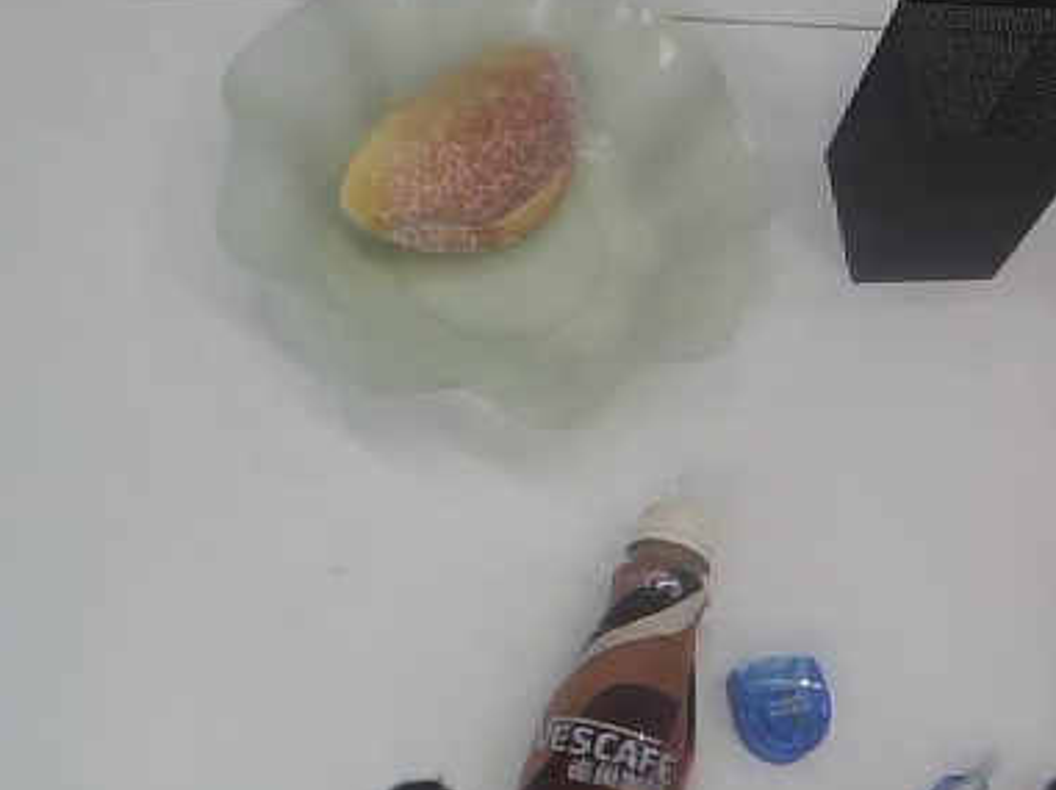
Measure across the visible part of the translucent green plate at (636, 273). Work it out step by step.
Real size ≈ 20.7 cm
Edges: (234, 137), (764, 229)
Size in pixels = sqrt((764 - 234)^2 + (229 - 137)^2) = 538 px
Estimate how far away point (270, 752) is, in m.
0.492
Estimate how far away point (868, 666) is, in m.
0.554
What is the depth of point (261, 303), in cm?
55.4
